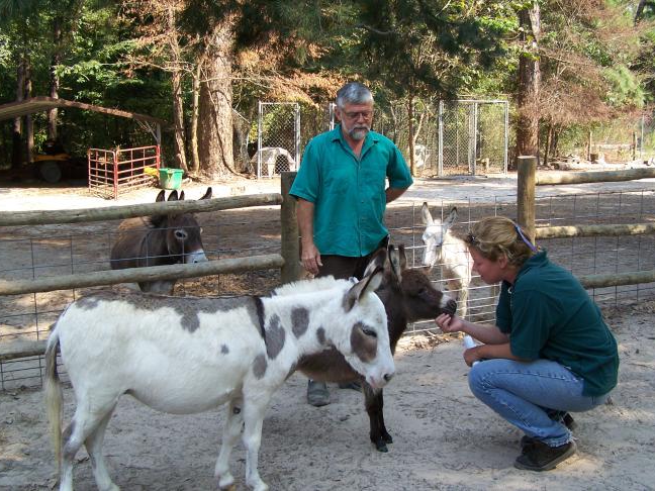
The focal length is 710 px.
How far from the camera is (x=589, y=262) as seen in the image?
925 centimetres

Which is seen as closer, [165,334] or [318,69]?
[165,334]

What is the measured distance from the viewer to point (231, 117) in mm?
22353

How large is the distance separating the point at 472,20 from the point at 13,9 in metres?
5.91

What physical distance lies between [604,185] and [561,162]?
627 centimetres

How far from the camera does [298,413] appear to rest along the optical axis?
4.97 m

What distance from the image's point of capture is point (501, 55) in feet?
32.4

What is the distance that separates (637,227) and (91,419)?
5.65m

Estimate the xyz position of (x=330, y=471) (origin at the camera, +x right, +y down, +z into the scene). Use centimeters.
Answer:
(1, 129, 408)

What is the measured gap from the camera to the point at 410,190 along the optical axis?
760 inches

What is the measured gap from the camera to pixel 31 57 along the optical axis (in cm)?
2605

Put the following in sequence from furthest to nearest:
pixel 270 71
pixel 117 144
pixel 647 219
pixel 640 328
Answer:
pixel 117 144, pixel 270 71, pixel 647 219, pixel 640 328

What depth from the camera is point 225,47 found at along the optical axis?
18.1 meters

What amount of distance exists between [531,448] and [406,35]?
698 cm

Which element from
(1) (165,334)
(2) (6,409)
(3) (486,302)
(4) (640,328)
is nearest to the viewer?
(1) (165,334)

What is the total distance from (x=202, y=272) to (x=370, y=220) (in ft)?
4.70

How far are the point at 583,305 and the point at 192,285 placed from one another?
592 cm

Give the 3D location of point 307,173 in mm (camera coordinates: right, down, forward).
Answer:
(-133, -487, 4815)

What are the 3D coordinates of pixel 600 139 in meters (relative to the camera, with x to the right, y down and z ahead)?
(11.04, -4.26, 28.67)

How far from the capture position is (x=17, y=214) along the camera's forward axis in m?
5.05

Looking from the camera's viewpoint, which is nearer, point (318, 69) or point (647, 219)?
point (647, 219)

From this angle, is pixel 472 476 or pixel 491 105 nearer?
pixel 472 476

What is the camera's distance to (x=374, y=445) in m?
4.41
